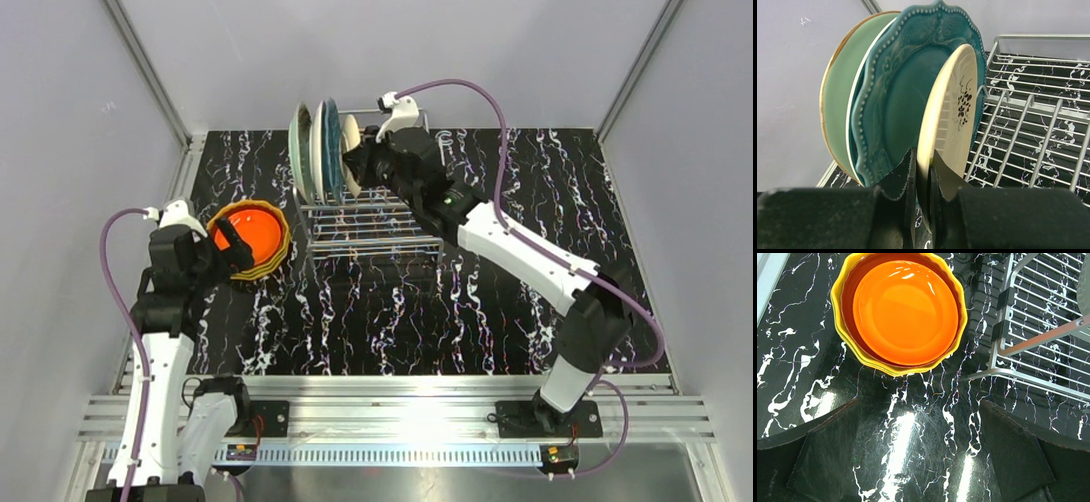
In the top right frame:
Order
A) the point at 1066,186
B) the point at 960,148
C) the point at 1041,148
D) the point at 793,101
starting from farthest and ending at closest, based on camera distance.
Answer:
the point at 793,101 → the point at 1041,148 → the point at 1066,186 → the point at 960,148

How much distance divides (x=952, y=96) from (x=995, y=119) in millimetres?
327

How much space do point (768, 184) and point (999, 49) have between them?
747 millimetres

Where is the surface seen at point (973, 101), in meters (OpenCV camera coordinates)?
(0.053, -0.028, 0.226)

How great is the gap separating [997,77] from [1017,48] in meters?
0.088

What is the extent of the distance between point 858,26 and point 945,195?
163mm

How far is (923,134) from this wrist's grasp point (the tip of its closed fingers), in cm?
4.1

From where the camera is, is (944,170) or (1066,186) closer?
(944,170)

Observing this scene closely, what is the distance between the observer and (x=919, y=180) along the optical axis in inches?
4.41

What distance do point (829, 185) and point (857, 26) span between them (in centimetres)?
54.3

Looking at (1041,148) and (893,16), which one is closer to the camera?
(893,16)

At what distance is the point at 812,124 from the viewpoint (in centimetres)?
61.2

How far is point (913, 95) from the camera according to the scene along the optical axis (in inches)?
7.18

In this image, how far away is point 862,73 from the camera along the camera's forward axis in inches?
5.27

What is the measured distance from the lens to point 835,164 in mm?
624

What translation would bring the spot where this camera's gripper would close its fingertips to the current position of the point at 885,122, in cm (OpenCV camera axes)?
(-3.0, -2.3, 1.2)

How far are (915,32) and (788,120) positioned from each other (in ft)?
1.813

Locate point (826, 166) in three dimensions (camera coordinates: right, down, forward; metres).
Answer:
(-0.320, 0.130, 0.654)

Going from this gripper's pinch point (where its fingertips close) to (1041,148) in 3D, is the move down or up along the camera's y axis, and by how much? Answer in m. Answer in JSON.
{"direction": "down", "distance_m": 0.024}

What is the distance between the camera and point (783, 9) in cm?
47.4

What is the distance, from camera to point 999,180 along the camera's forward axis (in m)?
0.416

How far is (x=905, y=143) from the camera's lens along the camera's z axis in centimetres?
19.0

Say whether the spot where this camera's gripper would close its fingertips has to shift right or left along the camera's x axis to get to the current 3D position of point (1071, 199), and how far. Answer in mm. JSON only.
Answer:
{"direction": "right", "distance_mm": 25}

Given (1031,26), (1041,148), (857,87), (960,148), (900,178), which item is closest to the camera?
(900,178)

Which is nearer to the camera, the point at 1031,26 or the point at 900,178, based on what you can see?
the point at 900,178

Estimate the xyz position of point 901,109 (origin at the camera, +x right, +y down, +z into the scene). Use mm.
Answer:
(-20, -15, 176)

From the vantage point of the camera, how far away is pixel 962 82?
7.60 inches
